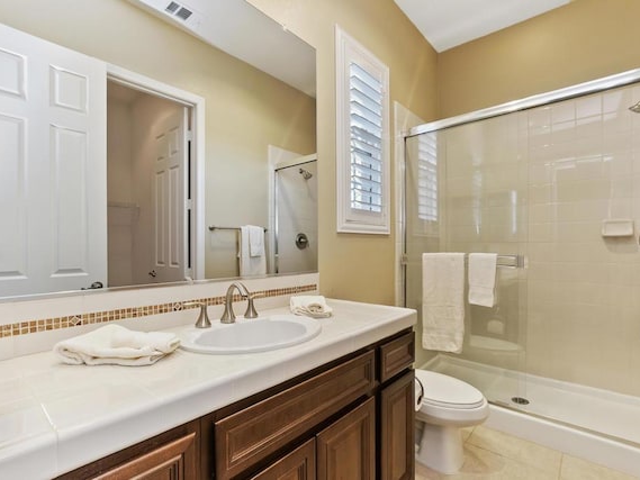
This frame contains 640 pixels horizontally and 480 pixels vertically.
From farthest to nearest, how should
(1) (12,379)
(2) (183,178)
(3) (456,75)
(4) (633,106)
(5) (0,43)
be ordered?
1. (3) (456,75)
2. (4) (633,106)
3. (2) (183,178)
4. (5) (0,43)
5. (1) (12,379)

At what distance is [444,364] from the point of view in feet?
8.21

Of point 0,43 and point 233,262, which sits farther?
point 233,262

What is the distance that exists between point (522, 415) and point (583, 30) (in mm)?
2574

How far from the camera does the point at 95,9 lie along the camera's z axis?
100 centimetres

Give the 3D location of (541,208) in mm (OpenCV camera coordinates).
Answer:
(1538, -218, 2303)

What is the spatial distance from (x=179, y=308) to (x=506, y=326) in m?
2.15

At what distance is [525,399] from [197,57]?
259cm

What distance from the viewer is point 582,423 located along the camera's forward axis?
1847 millimetres

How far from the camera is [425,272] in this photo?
225 cm

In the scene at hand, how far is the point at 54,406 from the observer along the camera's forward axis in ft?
1.87

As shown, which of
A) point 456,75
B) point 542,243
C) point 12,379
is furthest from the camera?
point 456,75

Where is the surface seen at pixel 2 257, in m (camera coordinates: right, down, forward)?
(-0.81, 0.05, 0.84)

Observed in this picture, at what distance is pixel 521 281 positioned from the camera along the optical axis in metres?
2.28

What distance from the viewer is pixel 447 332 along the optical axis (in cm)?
218

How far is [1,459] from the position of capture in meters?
0.43

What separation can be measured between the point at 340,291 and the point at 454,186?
1.33m

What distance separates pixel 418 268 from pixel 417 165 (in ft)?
2.46

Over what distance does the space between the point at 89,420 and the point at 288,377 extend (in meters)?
0.41

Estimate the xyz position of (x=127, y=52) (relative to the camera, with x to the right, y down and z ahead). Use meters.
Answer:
(-0.62, -0.61, 1.07)

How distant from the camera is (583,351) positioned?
2210mm

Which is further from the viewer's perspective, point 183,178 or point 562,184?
point 562,184

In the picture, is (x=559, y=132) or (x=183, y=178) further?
(x=559, y=132)
